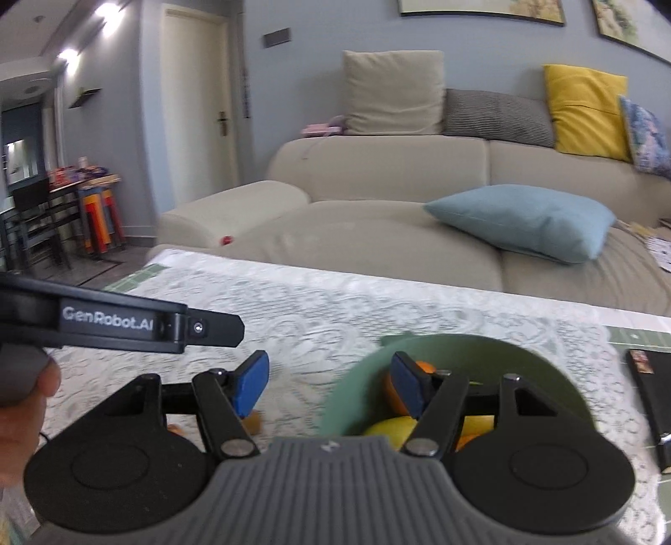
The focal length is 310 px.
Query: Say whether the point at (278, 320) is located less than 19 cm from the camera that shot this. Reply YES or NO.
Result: NO
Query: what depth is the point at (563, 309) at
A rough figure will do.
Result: 41 cm.
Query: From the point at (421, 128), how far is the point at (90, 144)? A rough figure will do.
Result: I'd say 305 cm.
